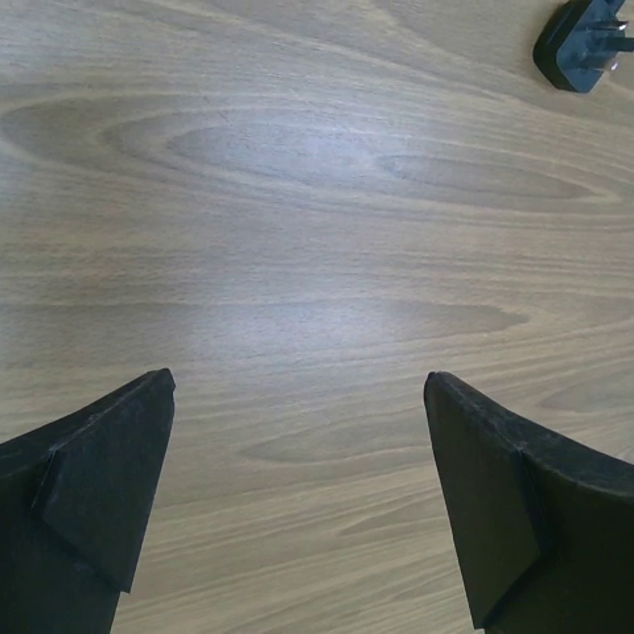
Relative to the gripper, the black three-pin plug at (580, 41) is on the right.
The axial distance from the jaws to the black three-pin plug at (580, 41) is 18 cm.
